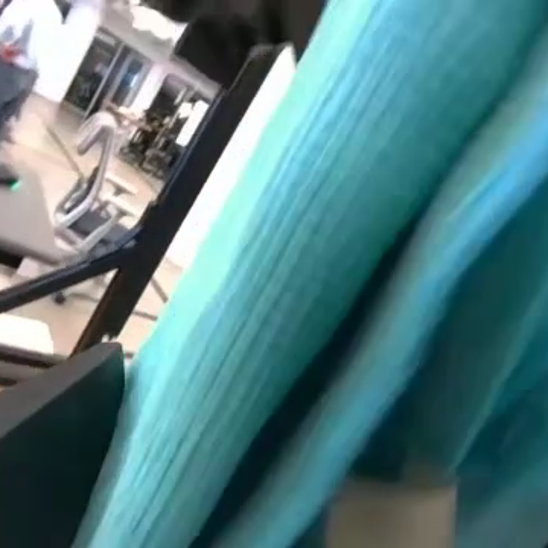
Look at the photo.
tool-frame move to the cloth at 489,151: 1 inch to the right, 2 inches up and 2 inches back
